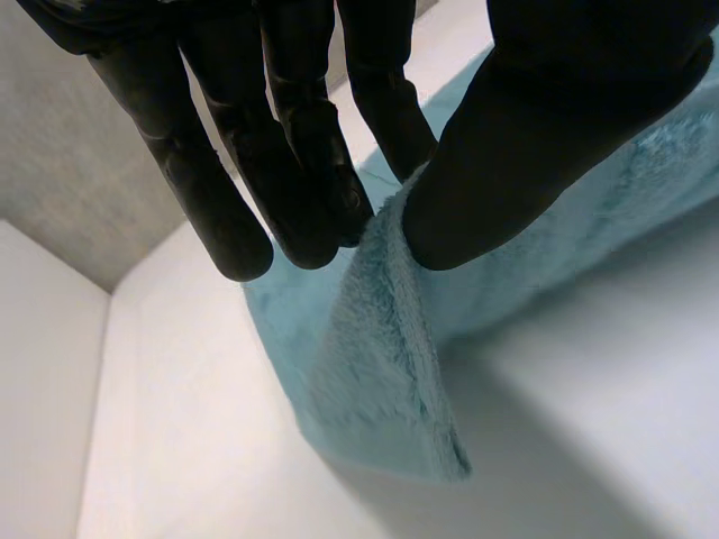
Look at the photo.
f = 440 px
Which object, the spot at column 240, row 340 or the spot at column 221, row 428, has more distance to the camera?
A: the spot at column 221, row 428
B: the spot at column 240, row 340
B
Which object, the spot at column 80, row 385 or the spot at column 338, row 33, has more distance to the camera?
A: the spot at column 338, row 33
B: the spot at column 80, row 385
A
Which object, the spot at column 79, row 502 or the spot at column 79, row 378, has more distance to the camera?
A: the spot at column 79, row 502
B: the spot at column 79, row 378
B
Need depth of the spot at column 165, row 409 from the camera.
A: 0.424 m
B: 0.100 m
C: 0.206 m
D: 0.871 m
A
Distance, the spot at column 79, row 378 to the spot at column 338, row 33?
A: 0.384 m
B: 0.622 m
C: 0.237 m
B
